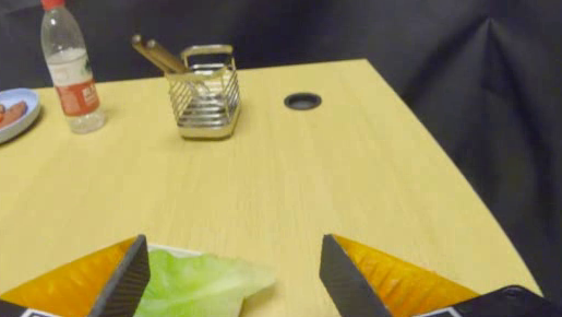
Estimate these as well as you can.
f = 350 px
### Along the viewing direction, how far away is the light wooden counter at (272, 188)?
14.5 inches

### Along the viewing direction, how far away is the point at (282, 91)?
22.0 inches

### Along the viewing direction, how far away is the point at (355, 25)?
28.3 inches

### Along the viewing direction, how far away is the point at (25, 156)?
16.3 inches

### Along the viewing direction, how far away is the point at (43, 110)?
20.9 inches

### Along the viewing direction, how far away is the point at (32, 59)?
27.1 inches

